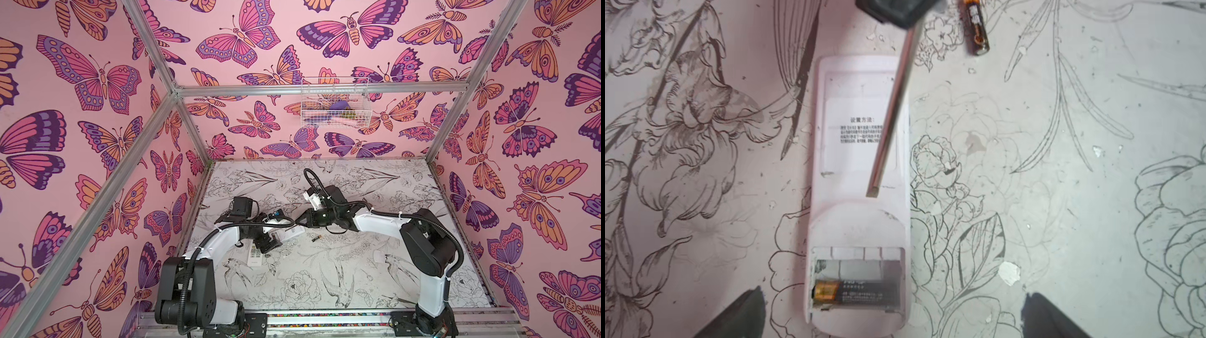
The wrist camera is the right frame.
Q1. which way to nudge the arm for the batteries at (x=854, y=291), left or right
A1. left

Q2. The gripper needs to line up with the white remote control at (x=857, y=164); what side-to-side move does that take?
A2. 1.7 cm to the left

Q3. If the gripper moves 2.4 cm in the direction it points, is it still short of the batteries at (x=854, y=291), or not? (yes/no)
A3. yes

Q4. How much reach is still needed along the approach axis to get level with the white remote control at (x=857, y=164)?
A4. 7.7 cm

